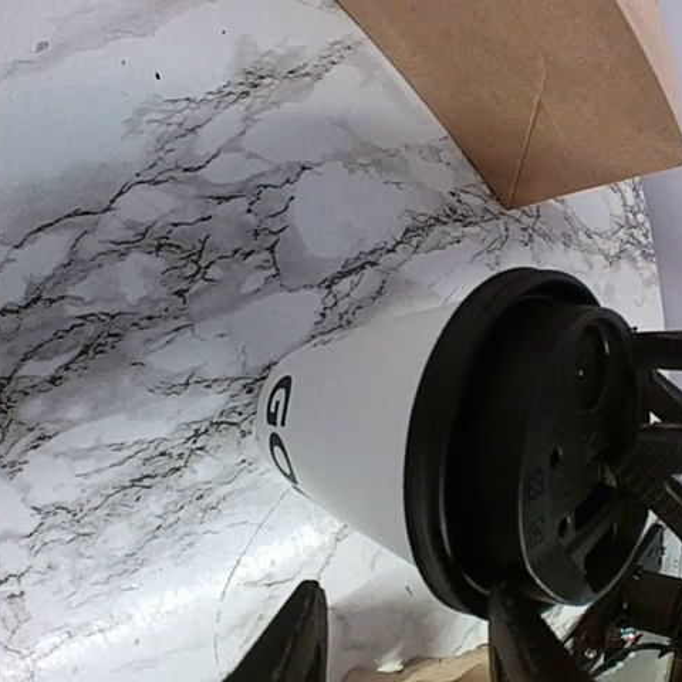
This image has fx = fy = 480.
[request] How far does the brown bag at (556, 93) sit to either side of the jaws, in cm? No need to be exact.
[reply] 7cm right, more or less.
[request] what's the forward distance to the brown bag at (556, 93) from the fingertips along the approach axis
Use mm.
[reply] Something like 175mm.
